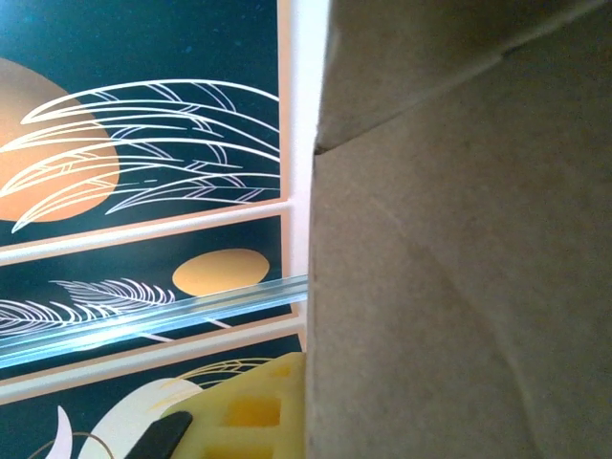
I'm checking: the spot at 247,31 further than 24 cm from the camera?
yep
What's the depth to the spot at 281,24? No need to be exact. Tell me briefly.
Approximately 37 cm.
What depth would a depth sensor at the camera report for the spot at 186,317? No need to be exact. Tell me briefly.
The spot at 186,317 sits about 75 cm away.
Guess how far the spot at 223,90 is from the lens. No need to be exact. Tell me briefly.
It's roughly 41 cm from the lens.
Roughly how much farther back than the spot at 184,41 is the spot at 84,146? No need to be exact. Tell me briefly.
About 6 cm.
